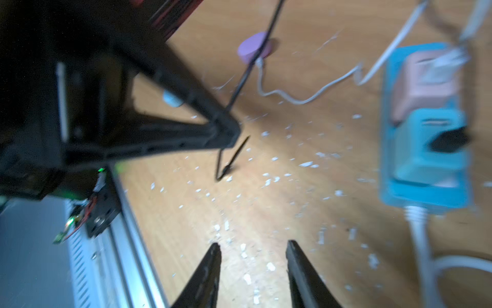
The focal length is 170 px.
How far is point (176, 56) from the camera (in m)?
0.082
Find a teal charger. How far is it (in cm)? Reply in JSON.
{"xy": [424, 166], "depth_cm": 11.3}
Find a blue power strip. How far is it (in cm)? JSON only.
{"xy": [441, 200], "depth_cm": 13.2}
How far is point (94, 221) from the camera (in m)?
0.300
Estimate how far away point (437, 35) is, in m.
0.210
